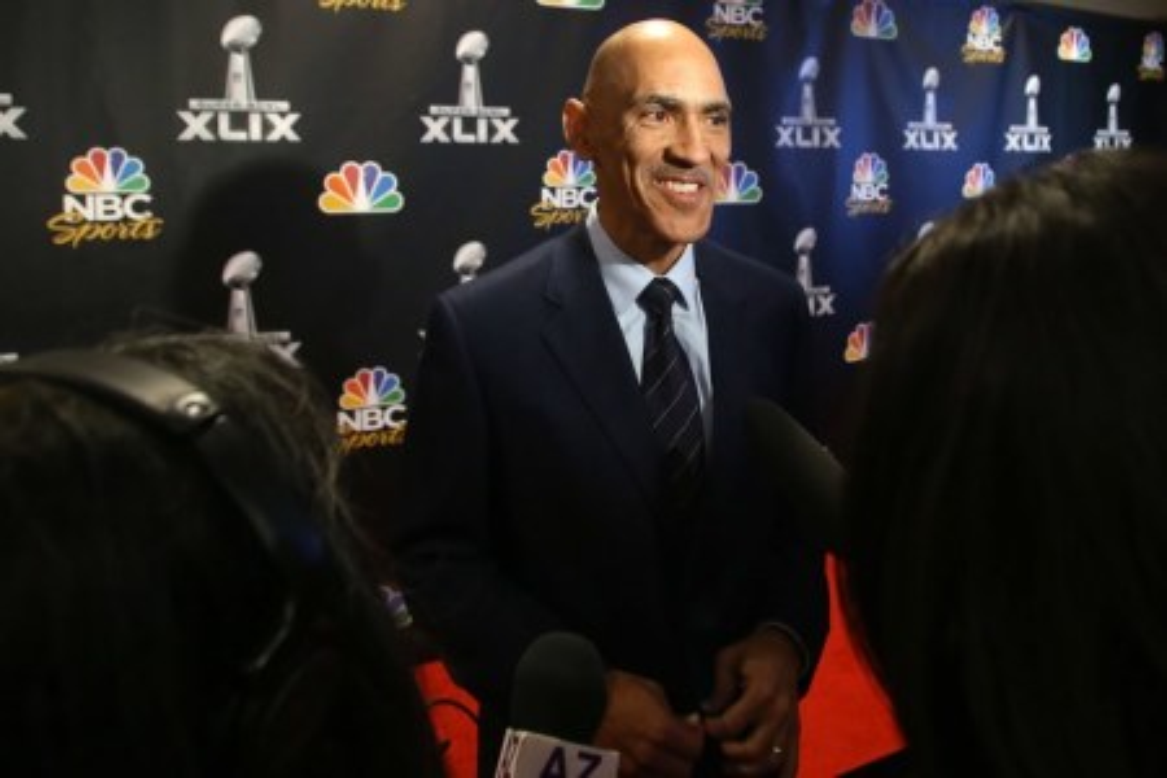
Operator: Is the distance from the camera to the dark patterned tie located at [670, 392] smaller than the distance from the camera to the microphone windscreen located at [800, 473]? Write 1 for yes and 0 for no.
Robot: 0
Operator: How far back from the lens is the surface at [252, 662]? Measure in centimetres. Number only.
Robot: 101.3
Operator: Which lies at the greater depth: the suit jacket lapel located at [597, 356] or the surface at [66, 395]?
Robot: suit jacket lapel located at [597, 356]
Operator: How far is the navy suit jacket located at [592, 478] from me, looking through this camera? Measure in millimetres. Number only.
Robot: 1758
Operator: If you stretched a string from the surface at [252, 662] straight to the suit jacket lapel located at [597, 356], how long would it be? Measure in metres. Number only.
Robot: 0.840
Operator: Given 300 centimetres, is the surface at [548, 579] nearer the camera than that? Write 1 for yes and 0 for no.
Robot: 1
